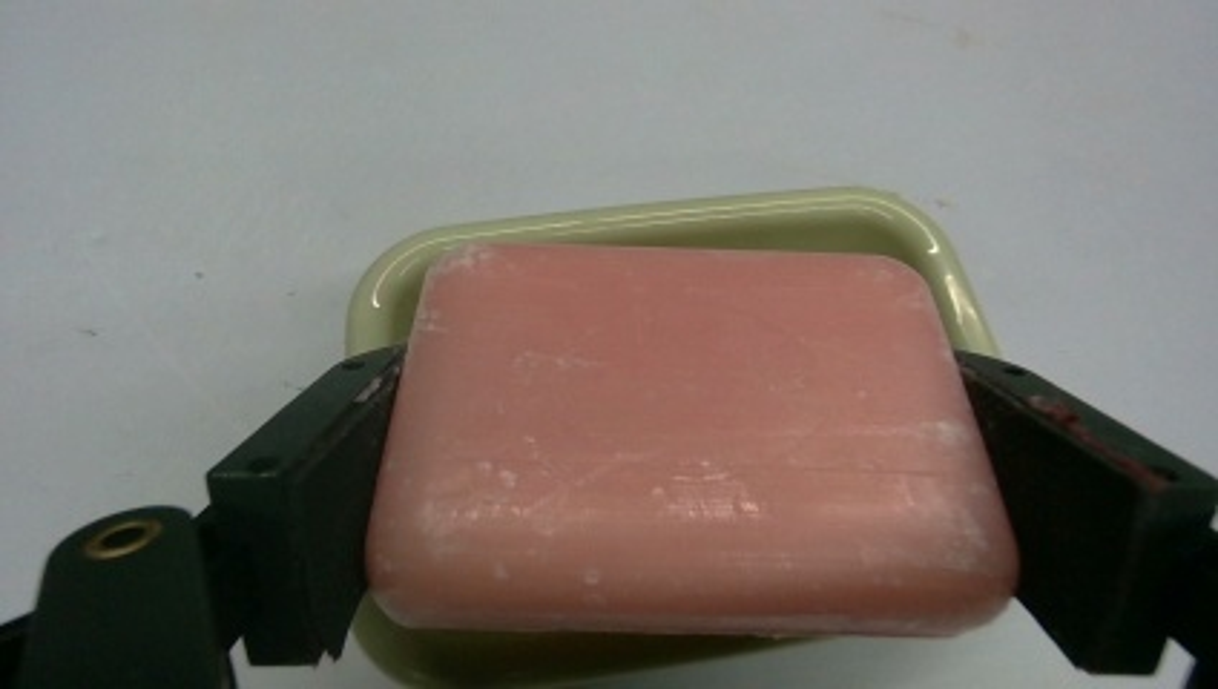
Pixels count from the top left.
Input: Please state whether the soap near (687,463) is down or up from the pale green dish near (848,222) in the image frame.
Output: down
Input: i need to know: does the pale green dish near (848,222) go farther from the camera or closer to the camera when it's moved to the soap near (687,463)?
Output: closer
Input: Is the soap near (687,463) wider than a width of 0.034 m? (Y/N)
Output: Y
